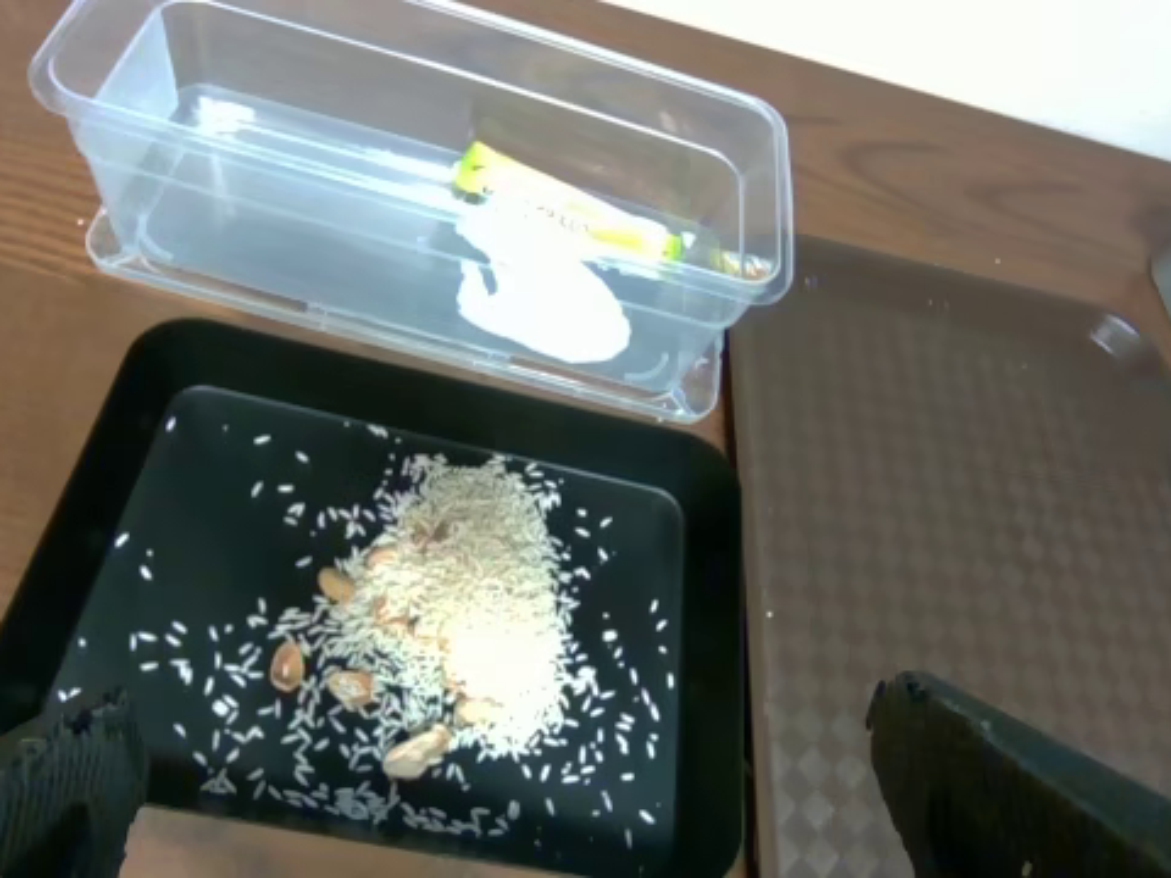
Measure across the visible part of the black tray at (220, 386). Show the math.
Physical span: about 28.2 cm
Edges: (47, 531), (741, 693)
Apparent span = sqrt((741 - 47)^2 + (693 - 531)^2) = 713 px
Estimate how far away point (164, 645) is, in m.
0.31
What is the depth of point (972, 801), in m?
0.07
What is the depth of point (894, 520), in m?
0.41
